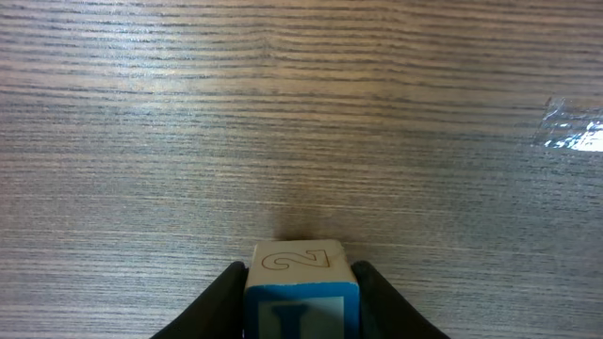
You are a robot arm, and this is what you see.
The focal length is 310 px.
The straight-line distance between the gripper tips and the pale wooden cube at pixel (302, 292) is 17 millimeters.
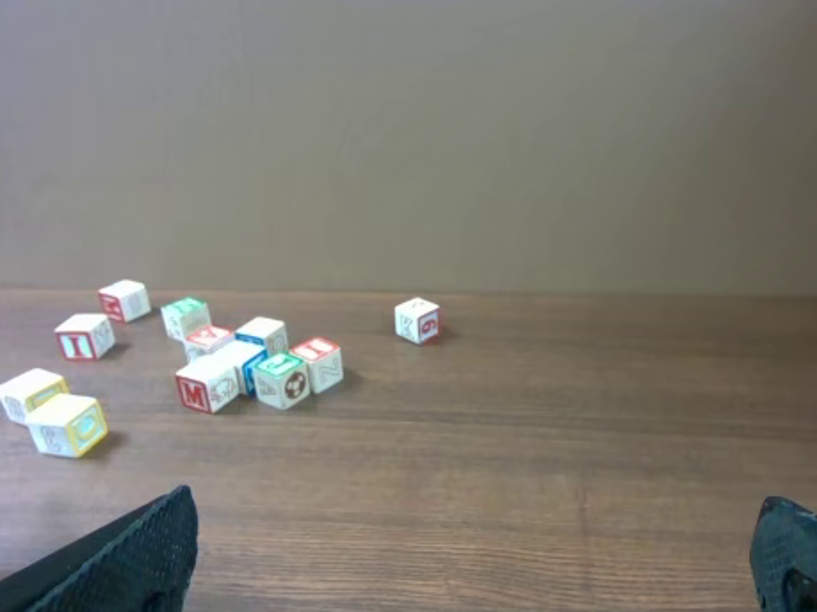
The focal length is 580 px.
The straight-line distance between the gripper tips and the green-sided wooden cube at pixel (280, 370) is 365 millimeters.
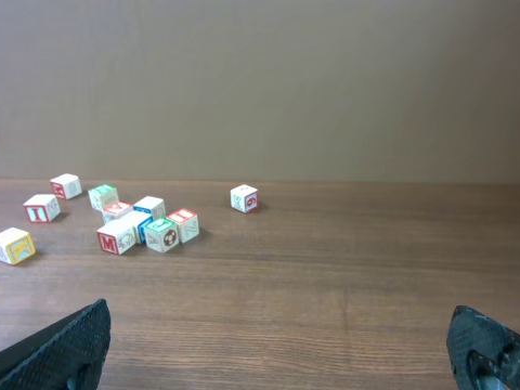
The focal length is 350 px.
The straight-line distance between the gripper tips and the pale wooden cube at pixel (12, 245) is 442 millimeters.
